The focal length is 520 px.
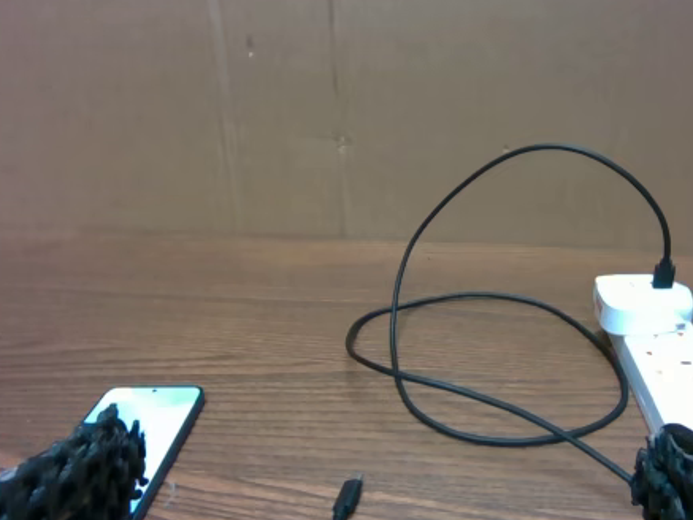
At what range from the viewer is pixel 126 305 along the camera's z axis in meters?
0.543

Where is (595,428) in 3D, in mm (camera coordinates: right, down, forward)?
(165, 112, 324)

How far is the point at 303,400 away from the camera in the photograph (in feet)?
1.260

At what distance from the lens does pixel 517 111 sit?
54.3 centimetres

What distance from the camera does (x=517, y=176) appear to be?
1.872 feet

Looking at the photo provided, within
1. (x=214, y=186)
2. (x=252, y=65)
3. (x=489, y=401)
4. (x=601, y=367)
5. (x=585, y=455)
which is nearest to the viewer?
(x=585, y=455)

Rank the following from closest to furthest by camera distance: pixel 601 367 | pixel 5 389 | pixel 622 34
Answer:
pixel 601 367 < pixel 5 389 < pixel 622 34

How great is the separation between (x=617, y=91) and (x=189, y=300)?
0.491m

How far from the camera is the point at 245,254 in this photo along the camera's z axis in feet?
2.071

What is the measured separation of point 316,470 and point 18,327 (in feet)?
1.161

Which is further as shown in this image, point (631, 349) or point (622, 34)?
point (622, 34)

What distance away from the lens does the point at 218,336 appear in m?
0.474

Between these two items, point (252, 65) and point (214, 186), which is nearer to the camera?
point (252, 65)

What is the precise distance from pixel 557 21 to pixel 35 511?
0.567 metres

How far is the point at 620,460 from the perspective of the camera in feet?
0.988

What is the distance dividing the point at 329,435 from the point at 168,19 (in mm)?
503

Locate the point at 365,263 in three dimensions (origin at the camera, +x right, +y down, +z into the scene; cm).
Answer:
(2.3, 0.4, 58.2)

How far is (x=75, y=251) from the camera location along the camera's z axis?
68.1cm

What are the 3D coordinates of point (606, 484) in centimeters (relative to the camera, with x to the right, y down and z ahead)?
(15.4, 13.3, 28.8)

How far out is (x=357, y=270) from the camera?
57.1 centimetres

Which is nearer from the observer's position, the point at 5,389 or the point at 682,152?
the point at 5,389

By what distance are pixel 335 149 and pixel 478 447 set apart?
39.6 centimetres

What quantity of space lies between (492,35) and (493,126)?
93mm
